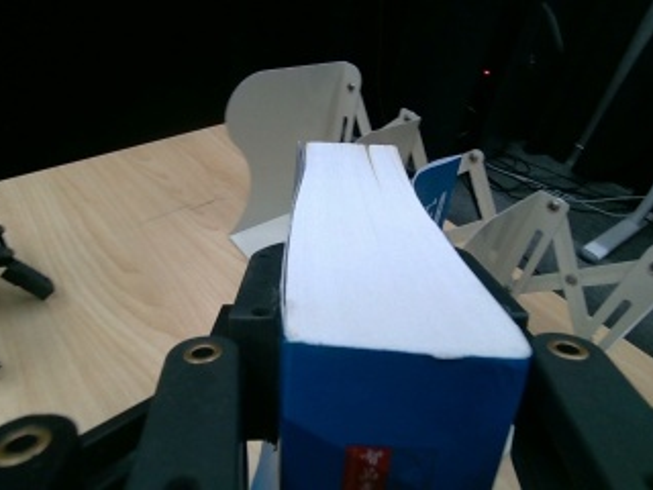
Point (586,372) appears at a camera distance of 6.7cm.
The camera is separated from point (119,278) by 42.0cm.
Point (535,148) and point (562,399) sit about 231.9cm from each other.
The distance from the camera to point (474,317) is 6.9cm.
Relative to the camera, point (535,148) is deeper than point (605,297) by 67.0cm.
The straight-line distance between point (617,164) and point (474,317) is 221.4cm.
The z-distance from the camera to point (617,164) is 188.9cm.
